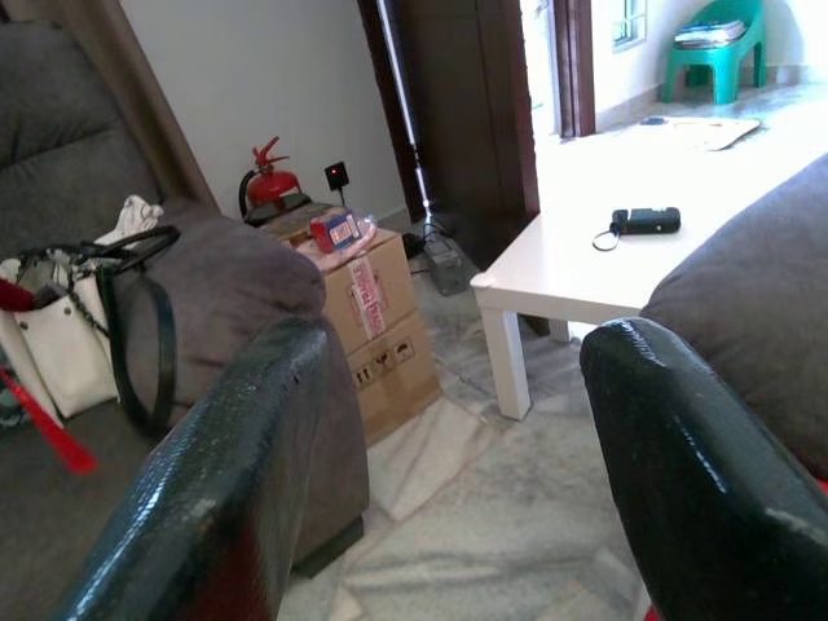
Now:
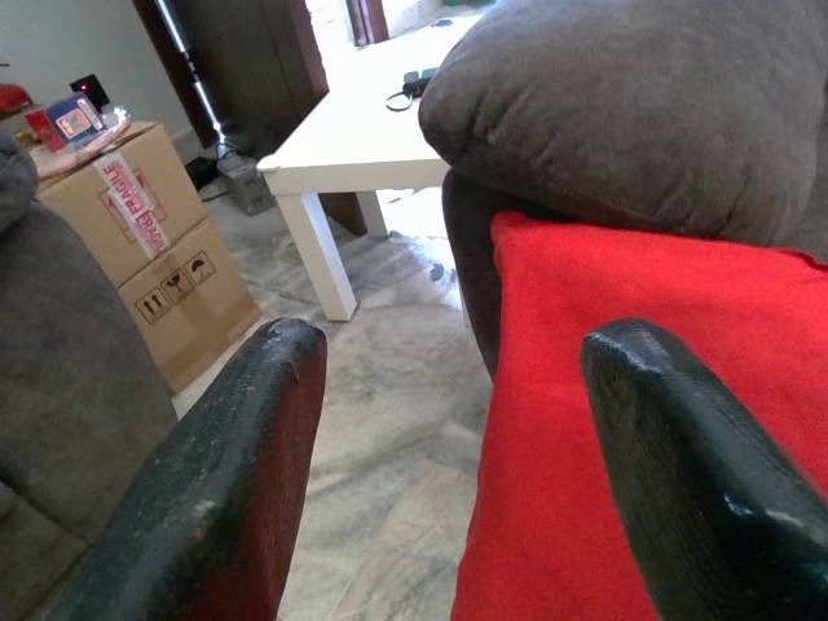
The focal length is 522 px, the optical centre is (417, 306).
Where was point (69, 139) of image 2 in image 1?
[335, 245]
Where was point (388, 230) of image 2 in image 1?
[570, 336]
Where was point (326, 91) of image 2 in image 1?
[538, 212]
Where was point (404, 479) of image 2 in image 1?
[551, 594]
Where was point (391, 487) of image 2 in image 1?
[537, 597]
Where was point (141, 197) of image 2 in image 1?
[374, 291]
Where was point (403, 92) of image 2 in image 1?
[610, 231]
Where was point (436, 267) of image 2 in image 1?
hidden
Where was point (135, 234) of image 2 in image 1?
[363, 320]
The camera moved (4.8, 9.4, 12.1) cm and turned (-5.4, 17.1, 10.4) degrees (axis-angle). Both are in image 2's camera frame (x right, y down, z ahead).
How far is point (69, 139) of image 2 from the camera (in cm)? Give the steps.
In image 1: (335, 245)
Lens distortion: small
Without the rotation = (335, 245) rotated by (5.4, -17.1, -10.4) degrees = (144, 218)
Disparity in y = 218 - 139 = 79 px
Pixels from centre = 218 - 306 = -88 px
Depth = (focal length * move down - pixels from centre * move ahead) / disparity = (522 * 9.4 - (-88) * 12.1) / 79 = (4906.8 - (-1064.8)) / 79 = 5971.6 / 79 = 75.6 cm
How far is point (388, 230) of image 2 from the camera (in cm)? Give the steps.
In image 1: (570, 336)
Lens distortion: small
Without the rotation = (570, 336) rotated by (5.4, -17.1, -10.4) degrees = (409, 273)
Disparity in y = 273 - 230 = 43 px
Pixels from centre = 273 - 306 = -33 px
Depth = (focal length * move down - pixels from centre * move ahead) / disparity = (522 * 9.4 - (-33) * 12.1) / 43 = (4906.8 - (-399.3)) / 43 = 5306.1 / 43 = 123.4 cm
